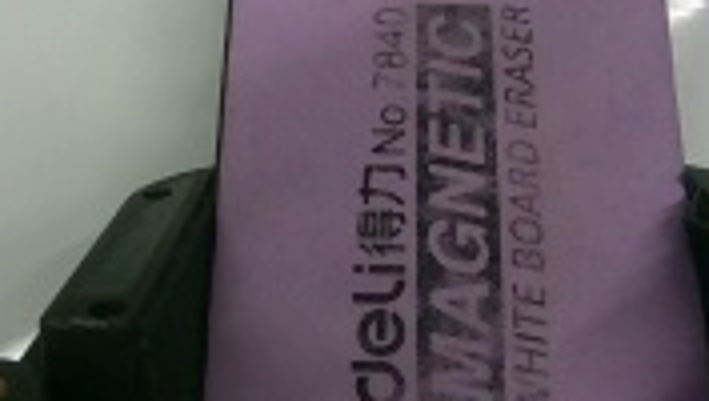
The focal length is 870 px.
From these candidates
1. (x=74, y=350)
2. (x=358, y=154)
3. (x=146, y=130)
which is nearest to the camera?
(x=74, y=350)

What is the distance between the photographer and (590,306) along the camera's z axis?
3.19 inches

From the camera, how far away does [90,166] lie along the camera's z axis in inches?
5.08

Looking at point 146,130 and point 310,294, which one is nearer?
point 310,294

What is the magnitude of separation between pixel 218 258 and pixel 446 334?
0.023 m

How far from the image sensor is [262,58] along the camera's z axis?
90 mm

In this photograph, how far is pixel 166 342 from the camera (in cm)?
7.1

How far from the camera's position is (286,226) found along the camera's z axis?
0.275ft

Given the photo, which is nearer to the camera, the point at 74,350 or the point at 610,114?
the point at 74,350

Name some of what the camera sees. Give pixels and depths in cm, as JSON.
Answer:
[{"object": "purple whiteboard eraser", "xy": [454, 266], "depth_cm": 8.2}]

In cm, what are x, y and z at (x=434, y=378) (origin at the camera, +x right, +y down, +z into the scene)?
(0.7, 1.6, 7.9)

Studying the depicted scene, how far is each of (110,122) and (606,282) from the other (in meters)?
0.081

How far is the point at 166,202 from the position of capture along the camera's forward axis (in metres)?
0.086

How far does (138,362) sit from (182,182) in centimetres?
2.7

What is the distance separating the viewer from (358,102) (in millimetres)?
88

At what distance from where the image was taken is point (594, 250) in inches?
3.26

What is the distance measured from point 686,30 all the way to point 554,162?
59mm

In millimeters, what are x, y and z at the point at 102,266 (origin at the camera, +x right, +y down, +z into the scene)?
(-22, 6, 74)
